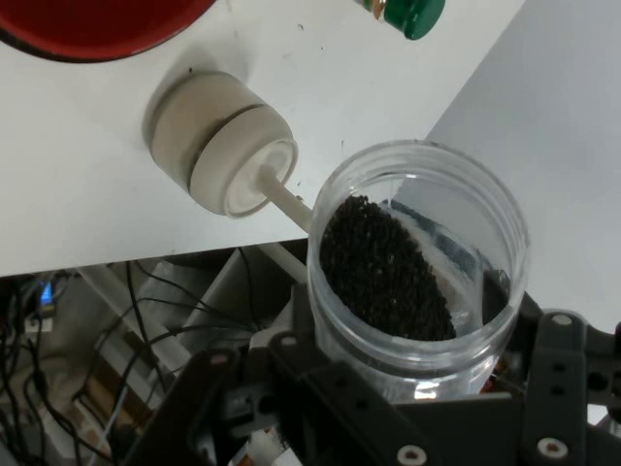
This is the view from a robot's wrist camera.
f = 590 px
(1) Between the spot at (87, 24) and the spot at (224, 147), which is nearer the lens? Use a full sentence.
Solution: Of the spot at (224, 147) and the spot at (87, 24), the shallower in depth is the spot at (87, 24).
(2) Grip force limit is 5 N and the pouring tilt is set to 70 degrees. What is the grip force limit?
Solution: 5 N
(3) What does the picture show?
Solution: A black gripper holds a clear jar of dark granules near a white table with a beige object, a red item and a green-capped container, with cables below.
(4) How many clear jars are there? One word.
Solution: One
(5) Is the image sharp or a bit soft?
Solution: A bit soft
